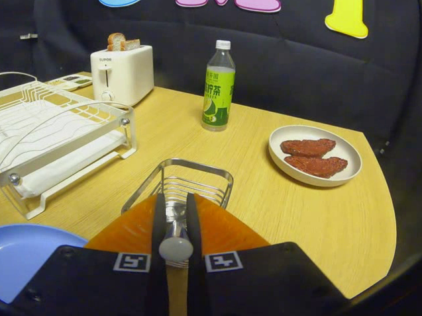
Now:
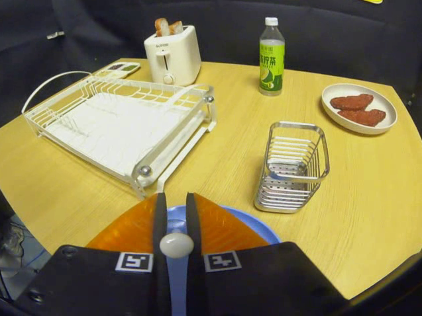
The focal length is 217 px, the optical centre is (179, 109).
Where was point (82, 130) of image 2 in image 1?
[6, 131]
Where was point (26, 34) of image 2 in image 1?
[2, 30]
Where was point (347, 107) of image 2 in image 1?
[299, 152]
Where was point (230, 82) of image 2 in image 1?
[173, 110]
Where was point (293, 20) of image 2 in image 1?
[260, 51]
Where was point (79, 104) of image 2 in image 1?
[14, 105]
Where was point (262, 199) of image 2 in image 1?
hidden
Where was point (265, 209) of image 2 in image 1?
hidden
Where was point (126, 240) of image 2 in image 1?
on the gripper
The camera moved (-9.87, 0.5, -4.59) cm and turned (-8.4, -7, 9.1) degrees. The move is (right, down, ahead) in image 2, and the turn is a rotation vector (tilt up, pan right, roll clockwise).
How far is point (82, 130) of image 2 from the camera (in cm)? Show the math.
Match in image 1: (6, 131)
Lens distortion: too large to triangulate
Estimated depth ≈ 47.2 cm
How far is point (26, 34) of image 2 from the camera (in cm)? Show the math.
Match in image 1: (2, 30)
Lens distortion: too large to triangulate
Estimated depth ≈ 85.7 cm
